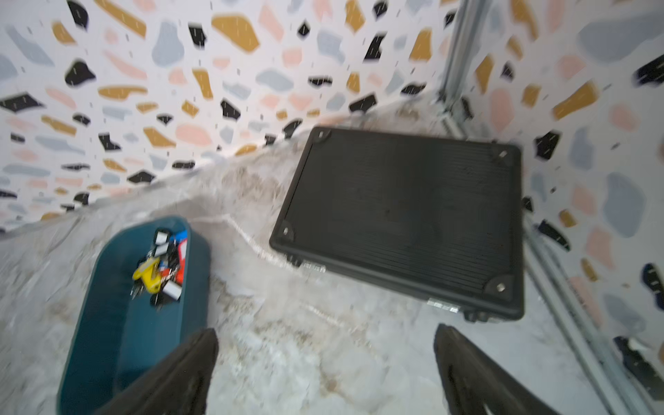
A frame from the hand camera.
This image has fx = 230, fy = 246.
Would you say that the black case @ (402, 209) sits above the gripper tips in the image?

Yes.

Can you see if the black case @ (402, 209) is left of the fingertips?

No.

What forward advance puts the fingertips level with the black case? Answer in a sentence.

Counting only the direction the gripper points, the black case is ahead of the jaw tips by 19.9cm.

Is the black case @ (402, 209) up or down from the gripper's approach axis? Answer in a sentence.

In the end effector's frame, pointing straight at the black case @ (402, 209) requires the gripper to move down.

